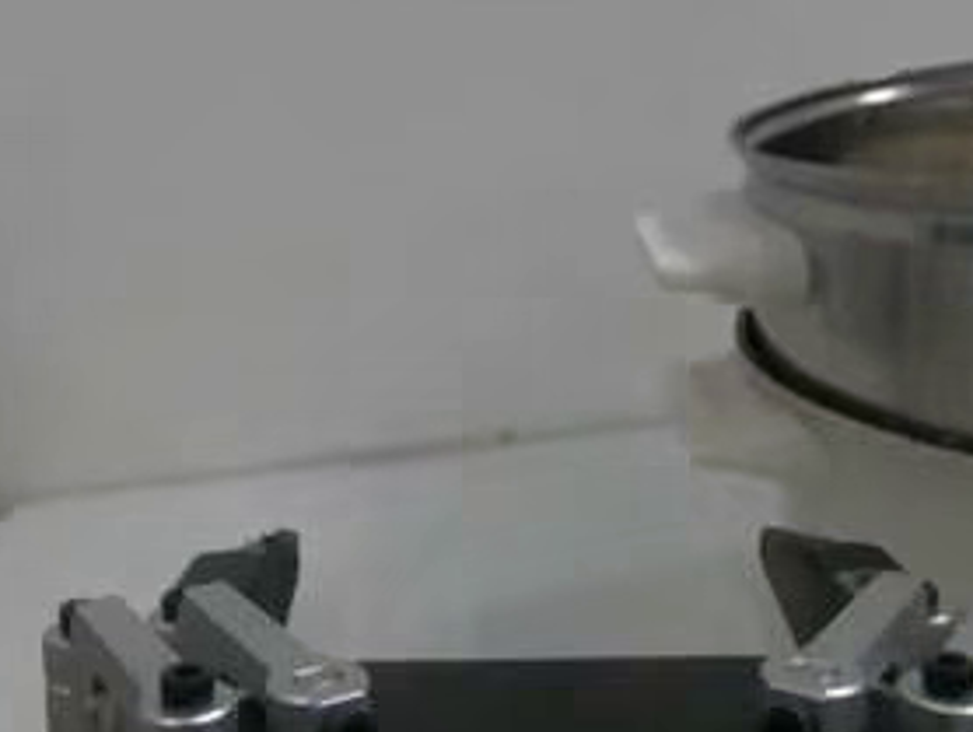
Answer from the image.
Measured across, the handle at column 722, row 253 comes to 50 mm.
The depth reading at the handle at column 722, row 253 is 352 mm.
